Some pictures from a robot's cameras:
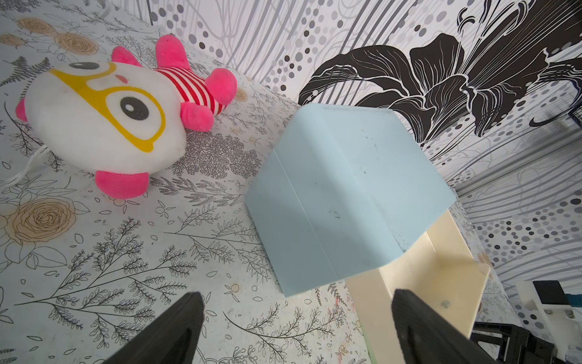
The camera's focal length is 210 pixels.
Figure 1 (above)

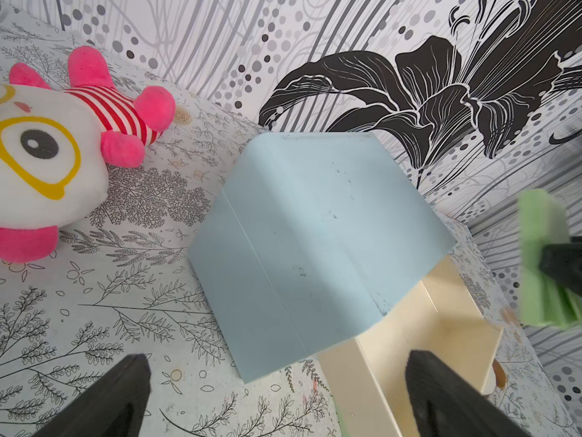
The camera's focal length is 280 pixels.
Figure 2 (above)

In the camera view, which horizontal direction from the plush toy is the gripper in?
right
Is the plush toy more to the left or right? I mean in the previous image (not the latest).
left
